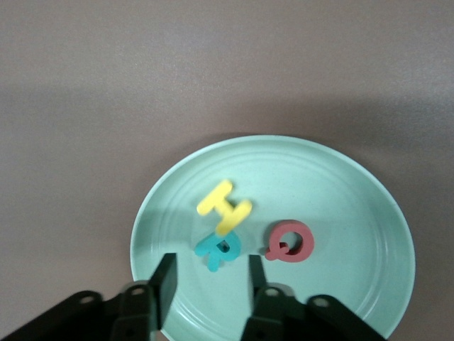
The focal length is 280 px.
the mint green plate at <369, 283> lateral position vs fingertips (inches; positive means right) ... 5
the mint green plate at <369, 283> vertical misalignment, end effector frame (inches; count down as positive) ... 1
